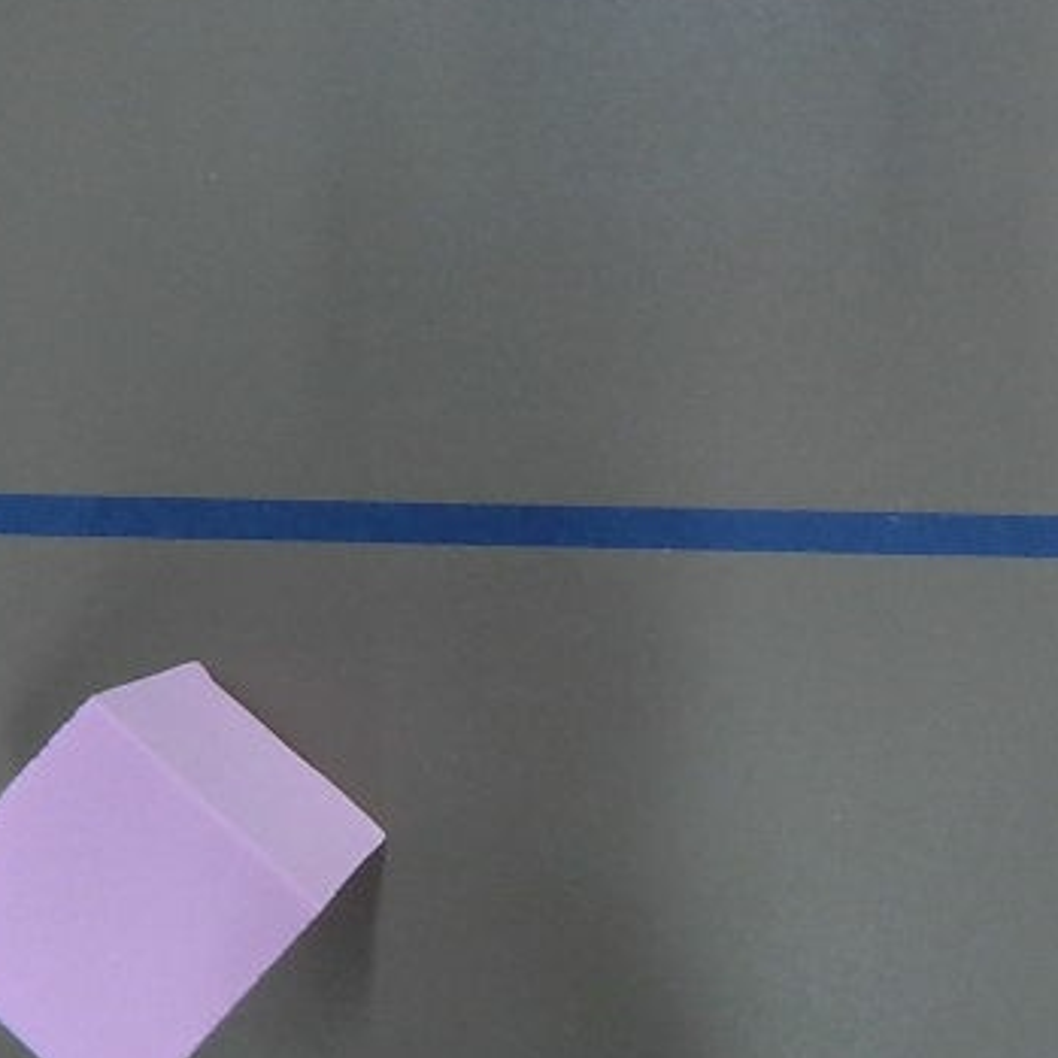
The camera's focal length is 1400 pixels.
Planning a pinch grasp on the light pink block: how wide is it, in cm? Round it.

6 centimeters

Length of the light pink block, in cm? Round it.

9 centimeters

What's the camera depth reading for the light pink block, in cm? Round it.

27 centimeters

